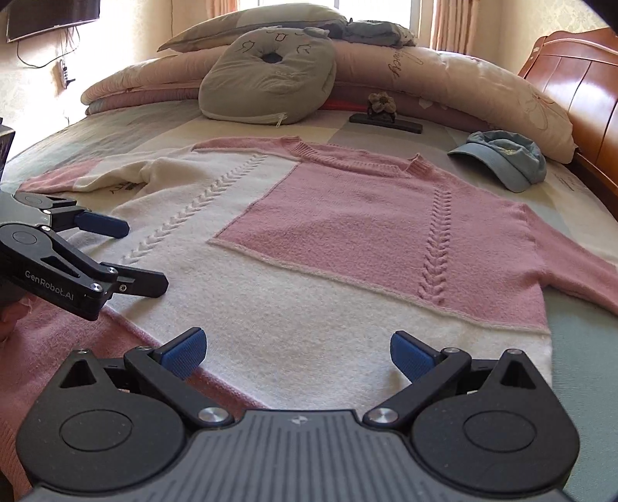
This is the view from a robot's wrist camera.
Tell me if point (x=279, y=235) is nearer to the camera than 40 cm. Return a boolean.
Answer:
True
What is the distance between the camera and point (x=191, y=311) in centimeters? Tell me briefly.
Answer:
17.8 cm, roughly.
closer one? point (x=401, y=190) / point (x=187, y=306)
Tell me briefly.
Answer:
Point (x=187, y=306), it seems.
